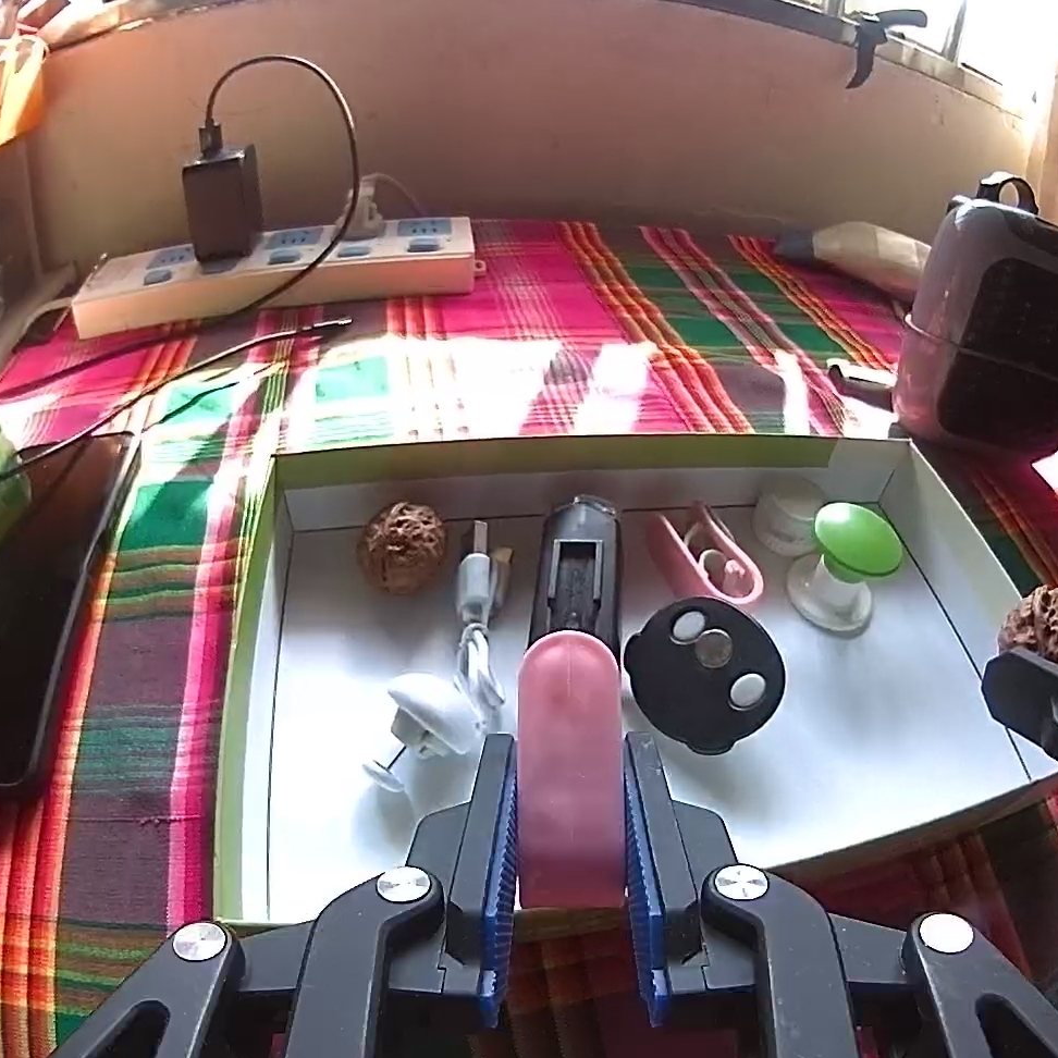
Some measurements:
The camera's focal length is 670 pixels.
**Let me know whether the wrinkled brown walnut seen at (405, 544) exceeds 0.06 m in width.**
no

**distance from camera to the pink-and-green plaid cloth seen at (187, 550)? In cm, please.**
I'd say 21.5 cm.

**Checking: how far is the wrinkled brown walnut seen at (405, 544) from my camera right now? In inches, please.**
The depth is 7.7 in.

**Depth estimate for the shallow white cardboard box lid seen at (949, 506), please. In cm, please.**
Roughly 22.4 cm.

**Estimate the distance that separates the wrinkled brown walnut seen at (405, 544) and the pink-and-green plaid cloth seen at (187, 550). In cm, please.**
About 9.1 cm apart.

